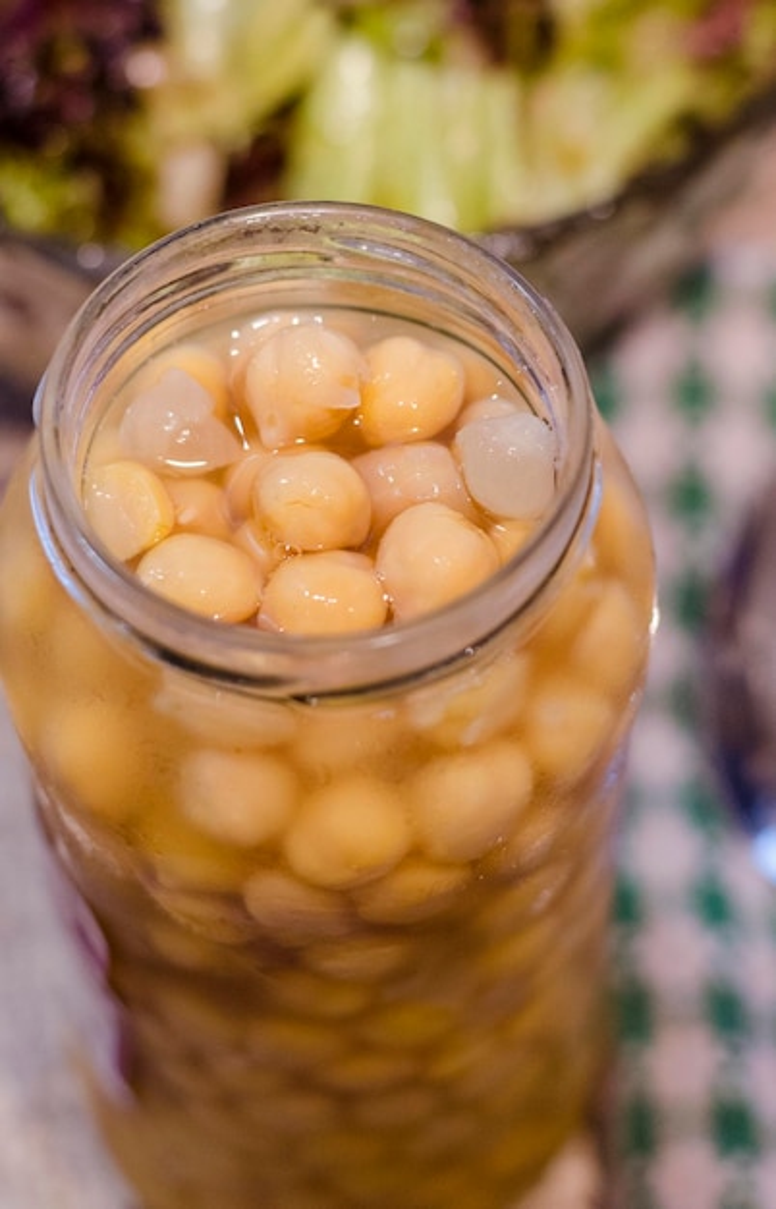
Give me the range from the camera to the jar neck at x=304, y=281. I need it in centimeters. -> About 28.3cm.
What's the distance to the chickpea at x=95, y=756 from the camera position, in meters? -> About 0.251m.
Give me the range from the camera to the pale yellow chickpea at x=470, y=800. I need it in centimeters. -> About 24.6cm.
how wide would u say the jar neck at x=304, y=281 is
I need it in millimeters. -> About 63mm.
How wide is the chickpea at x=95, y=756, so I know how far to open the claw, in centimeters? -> About 1.5cm.
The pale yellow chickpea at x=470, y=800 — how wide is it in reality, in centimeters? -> About 1.1cm.
